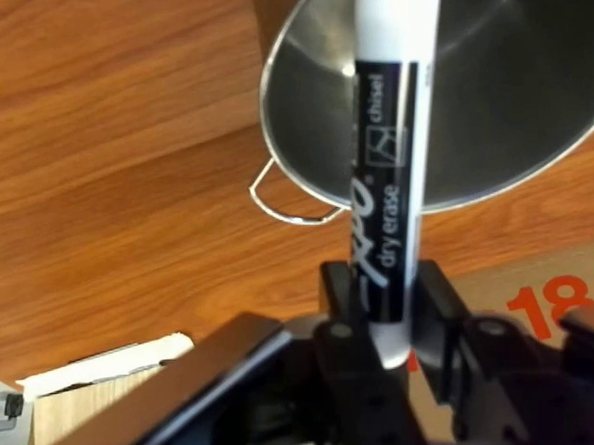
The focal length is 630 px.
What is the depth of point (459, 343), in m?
0.133
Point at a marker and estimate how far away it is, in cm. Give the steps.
Position in the image: (387, 147)
Edges: (353, 173), (425, 179)
Size in pixels = sqrt((425 - 353)^2 + (179 - 173)^2) = 72 px
True size ≈ 1.7 cm
Distance = focal length * true size / size in pixels = 630 * 1.7 / 72 = 14.9 cm
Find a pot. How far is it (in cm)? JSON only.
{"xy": [526, 106], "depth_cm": 18.2}
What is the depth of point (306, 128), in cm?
19.5
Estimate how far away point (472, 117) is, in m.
0.195
